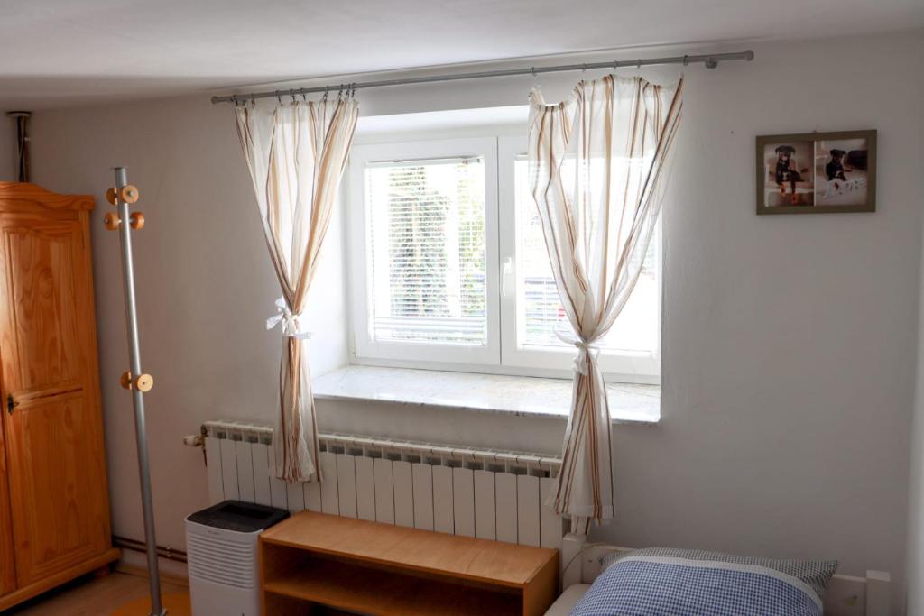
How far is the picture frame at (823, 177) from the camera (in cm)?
259.8
